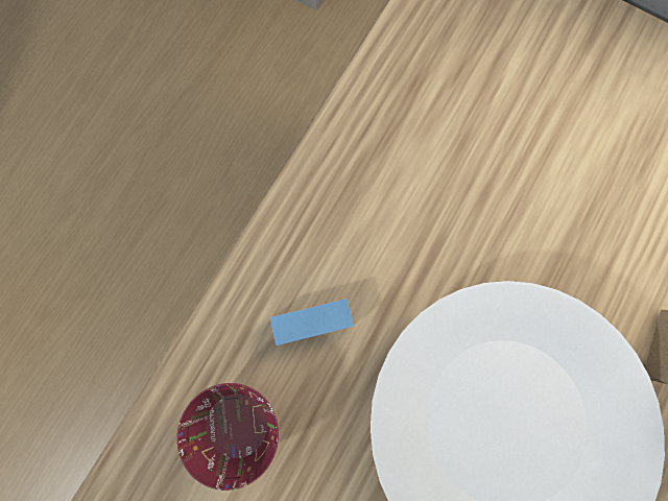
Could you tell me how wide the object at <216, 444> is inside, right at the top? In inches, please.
3.0in
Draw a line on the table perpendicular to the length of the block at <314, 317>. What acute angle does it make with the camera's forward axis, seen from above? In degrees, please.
14 degrees
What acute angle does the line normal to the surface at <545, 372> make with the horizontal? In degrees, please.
90 degrees
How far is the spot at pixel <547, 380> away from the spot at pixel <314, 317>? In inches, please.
8.1in
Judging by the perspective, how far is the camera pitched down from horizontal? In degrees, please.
81 degrees
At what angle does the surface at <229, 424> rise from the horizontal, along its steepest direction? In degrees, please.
0 degrees
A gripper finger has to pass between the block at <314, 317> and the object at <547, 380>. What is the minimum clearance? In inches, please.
1.4in
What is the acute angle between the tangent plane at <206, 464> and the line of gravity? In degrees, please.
23 degrees
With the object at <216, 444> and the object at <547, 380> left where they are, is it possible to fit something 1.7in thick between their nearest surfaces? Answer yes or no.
Yes
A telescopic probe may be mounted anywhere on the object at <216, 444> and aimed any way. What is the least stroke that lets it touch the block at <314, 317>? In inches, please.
1.5in
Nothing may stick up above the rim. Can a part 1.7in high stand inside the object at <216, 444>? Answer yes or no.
No
